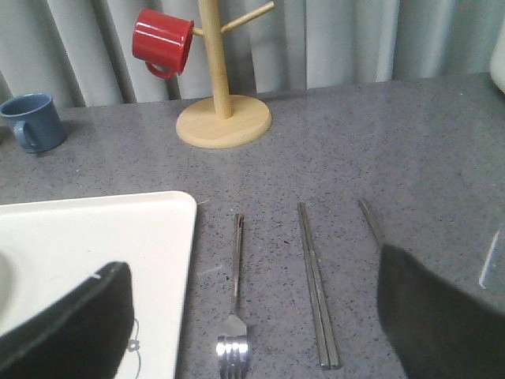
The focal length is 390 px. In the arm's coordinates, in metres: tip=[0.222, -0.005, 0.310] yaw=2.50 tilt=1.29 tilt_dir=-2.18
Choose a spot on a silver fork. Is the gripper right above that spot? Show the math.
Silver fork: pixel (232, 347)
Going straight down, the gripper lands: below the image
Offset right in the image ≈ -0.046 m
Offset up in the image ≈ 0.099 m
Image right, in the arm's axes = (cos(yaw), sin(yaw)) = (cos(2.50), sin(2.50)) = (-0.801, 0.598)
Image up, in the arm's axes = (-sin(yaw), cos(yaw)) = (-0.598, -0.801)
Move = offset right · image right + offset up · image up = -0.046 · (-0.801, 0.598) + 0.099 · (-0.598, -0.801) = (-0.022, -0.107) m
New position = tip + move = (0.222, -0.005) + (-0.022, -0.107) = (0.200, -0.112) m
Distance to move = √((-0.022)² + (-0.107)²) = 0.109 m
Lined up (within 0.02 m)? 0.109 ≥ 0.02, so no
